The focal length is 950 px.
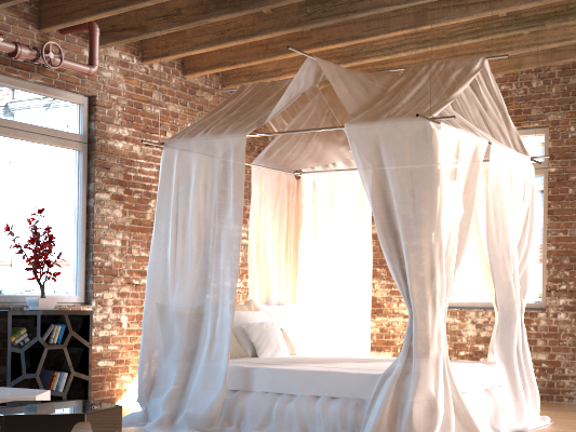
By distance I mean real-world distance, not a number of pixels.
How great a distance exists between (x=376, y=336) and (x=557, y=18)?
382 cm

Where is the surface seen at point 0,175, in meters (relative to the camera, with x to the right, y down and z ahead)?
(-2.24, -0.30, 7.74)

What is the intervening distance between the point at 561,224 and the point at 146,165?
3955mm

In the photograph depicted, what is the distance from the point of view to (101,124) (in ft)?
28.0

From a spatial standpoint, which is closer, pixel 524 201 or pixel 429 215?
pixel 429 215

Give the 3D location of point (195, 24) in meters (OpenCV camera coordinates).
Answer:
(-0.74, -1.52, 7.89)

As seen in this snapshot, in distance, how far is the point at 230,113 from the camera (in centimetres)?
736

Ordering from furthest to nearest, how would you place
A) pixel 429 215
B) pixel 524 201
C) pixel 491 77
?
1. pixel 524 201
2. pixel 491 77
3. pixel 429 215

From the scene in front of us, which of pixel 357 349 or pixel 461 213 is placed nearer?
pixel 461 213

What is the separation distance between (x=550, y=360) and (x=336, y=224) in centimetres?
252

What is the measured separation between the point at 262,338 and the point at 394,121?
87.5 inches

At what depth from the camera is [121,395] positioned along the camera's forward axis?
857 centimetres

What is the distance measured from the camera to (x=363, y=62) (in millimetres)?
9024

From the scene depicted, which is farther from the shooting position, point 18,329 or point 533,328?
point 533,328

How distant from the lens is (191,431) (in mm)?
6581

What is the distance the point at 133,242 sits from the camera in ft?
28.8

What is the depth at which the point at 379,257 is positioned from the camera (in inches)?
399

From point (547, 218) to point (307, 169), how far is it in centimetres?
242

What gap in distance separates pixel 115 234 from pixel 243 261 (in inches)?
74.0

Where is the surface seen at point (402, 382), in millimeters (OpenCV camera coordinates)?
(723, 1050, 5907)

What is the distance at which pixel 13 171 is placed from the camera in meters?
7.85

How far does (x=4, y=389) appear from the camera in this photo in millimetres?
4853

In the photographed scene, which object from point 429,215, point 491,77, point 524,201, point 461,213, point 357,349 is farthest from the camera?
point 357,349
